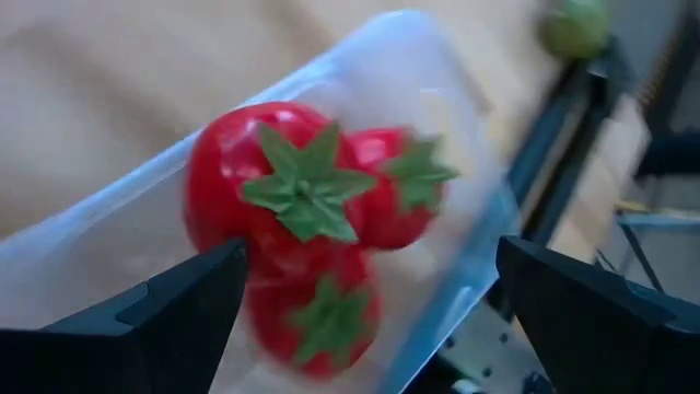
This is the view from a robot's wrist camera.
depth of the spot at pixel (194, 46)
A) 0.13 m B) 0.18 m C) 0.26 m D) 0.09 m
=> B)
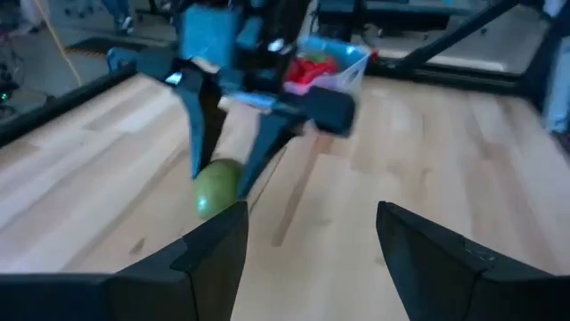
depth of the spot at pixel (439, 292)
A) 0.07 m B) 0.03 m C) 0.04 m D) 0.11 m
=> A)
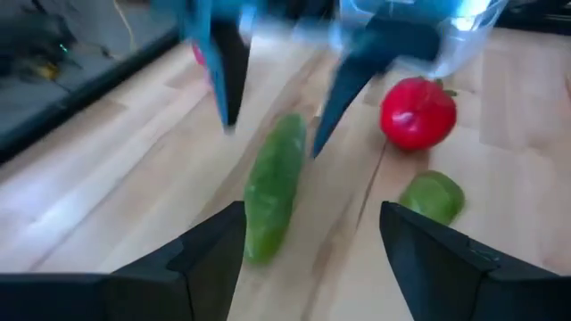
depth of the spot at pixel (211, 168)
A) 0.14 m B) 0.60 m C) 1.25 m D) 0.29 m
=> D)
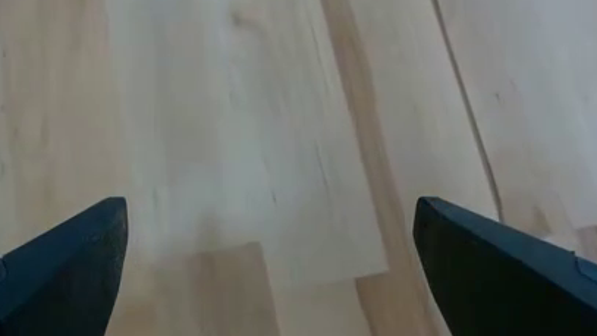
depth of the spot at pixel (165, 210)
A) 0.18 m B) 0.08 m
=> A)
